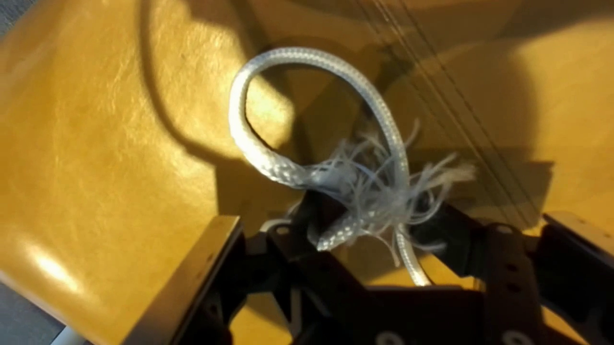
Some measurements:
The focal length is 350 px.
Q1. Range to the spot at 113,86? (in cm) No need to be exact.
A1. From where the picture was taken, the spot at 113,86 is about 15 cm away.

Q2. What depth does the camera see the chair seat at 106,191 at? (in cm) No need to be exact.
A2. The estimated depth of the chair seat at 106,191 from the camera is 17 cm.

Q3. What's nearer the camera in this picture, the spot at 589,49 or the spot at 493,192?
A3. Out of the spot at 589,49 and the spot at 493,192, closest to the camera is the spot at 589,49.

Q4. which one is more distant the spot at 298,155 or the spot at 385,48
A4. Of the spot at 298,155 and the spot at 385,48, the camera is farther from the spot at 298,155.

